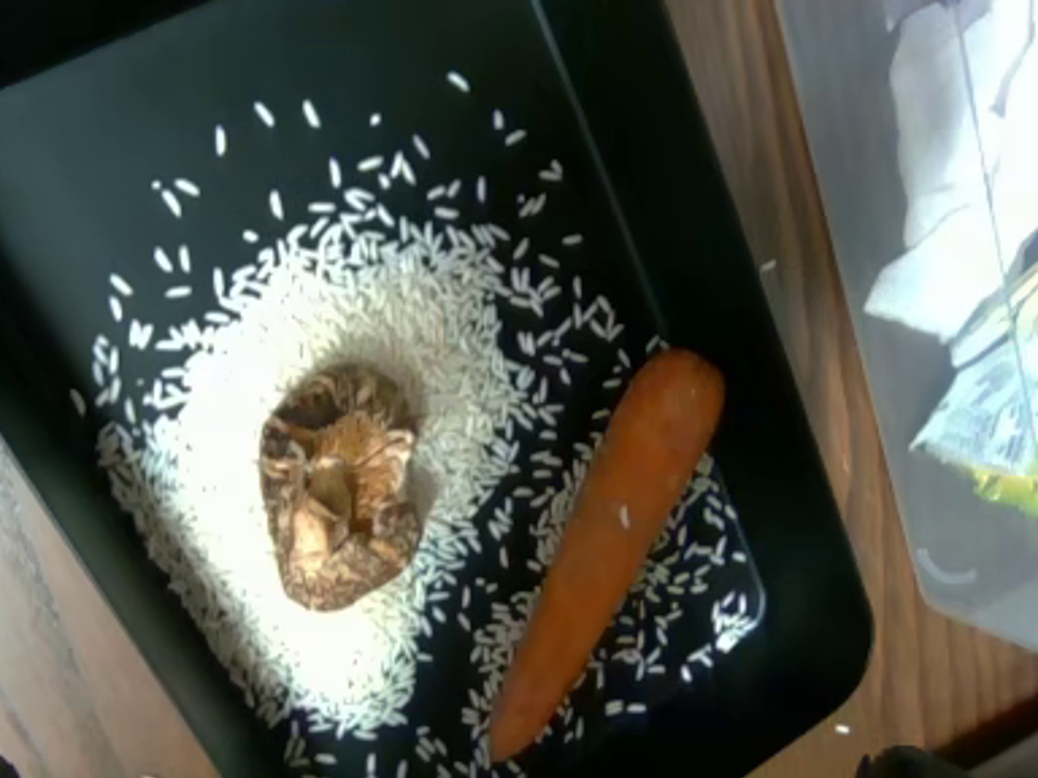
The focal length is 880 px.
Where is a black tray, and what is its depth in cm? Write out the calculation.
Location: (579, 63)
Edges: (79, 551), (706, 142)
Size in pixels = sqrt((706 - 79)^2 + (551 - 142)^2) = 749 px
Real size: about 19.6 cm
Distance = focal length * real size / size in pixels = 880 * 19.6 / 749 = 23.0 cm
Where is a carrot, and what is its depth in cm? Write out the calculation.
Location: (669, 409)
Edges: (492, 749), (698, 357)
Size in pixels = sqrt((698 - 492)^2 + (749 - 357)^2) = 443 px
Real size: about 13.3 cm
Distance = focal length * real size / size in pixels = 880 * 13.3 / 443 = 26.4 cm
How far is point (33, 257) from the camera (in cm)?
21.6
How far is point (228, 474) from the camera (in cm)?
23.9
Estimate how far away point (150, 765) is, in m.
0.251
